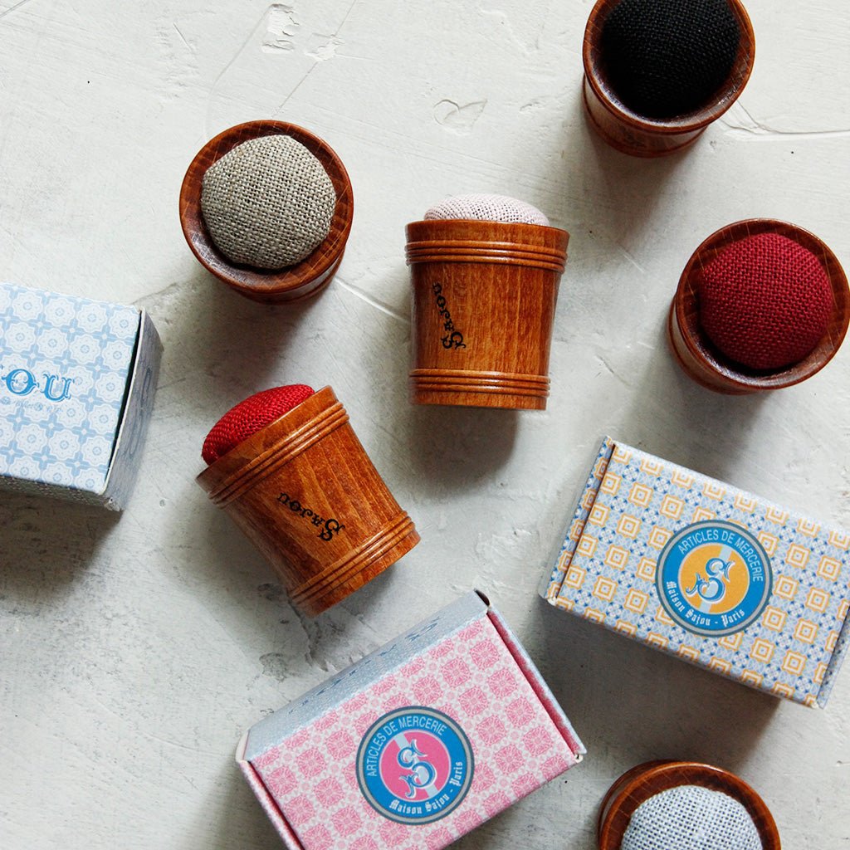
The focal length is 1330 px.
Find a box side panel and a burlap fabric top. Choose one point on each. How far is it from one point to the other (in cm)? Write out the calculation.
Box side panel: pixel (363, 674), depth ≈ 34.4 cm
Burlap fabric top: pixel (267, 202), depth ≈ 34.2 cm
Difference across the image ≈ 12.4 cm
Depth difference = 34.4 - 34.2 = 0.2 cm
Total distance = √(difference across the image² + depth difference²) = √(12.4² + 0.2²) = 12.4 cm
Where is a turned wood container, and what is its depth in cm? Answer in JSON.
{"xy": [313, 502], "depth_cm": 34.2}
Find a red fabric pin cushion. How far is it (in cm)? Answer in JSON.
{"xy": [765, 301], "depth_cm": 33.8}
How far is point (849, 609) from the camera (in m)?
0.341
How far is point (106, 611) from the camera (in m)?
0.381
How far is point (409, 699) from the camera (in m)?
0.329
